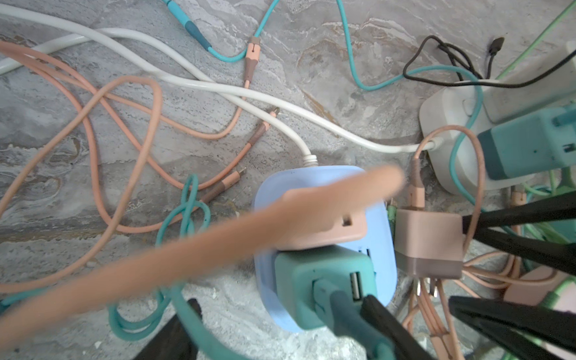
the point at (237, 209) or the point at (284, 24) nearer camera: the point at (237, 209)
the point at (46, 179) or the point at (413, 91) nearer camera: the point at (46, 179)
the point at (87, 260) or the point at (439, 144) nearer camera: the point at (87, 260)
